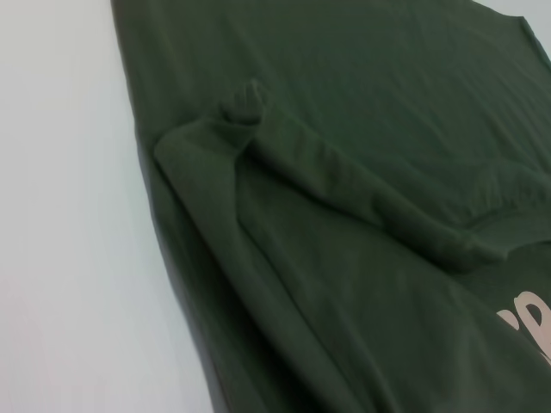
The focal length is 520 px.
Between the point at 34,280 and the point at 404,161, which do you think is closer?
the point at 34,280

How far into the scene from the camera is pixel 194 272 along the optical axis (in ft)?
0.705

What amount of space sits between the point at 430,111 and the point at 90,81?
0.816 ft

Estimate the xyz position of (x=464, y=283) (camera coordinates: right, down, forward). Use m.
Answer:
(0.110, 0.042, 0.299)

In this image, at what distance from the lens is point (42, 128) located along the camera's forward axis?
0.710 ft

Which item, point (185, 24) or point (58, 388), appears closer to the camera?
point (58, 388)

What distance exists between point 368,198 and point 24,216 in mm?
175

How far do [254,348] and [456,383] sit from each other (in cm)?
10.5

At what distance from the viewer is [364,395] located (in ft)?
0.717

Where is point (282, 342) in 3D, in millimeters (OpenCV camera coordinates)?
(5, 54, 212)

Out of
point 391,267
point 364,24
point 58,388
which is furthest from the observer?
point 364,24

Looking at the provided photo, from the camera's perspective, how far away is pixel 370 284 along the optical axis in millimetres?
261

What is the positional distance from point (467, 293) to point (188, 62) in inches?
7.84

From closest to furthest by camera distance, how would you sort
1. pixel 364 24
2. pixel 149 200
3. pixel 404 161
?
pixel 149 200 → pixel 404 161 → pixel 364 24

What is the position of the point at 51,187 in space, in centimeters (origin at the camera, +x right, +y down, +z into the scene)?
(-8.4, -0.9, 20.4)

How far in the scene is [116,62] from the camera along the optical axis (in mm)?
258

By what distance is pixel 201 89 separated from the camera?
276 millimetres

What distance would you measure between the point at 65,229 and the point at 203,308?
0.060 meters

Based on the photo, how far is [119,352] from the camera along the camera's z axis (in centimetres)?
18.2

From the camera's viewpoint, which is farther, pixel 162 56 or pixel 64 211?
pixel 162 56

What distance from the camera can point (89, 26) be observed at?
262mm

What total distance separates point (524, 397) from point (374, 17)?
0.992 feet

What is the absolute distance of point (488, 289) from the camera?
0.308 metres
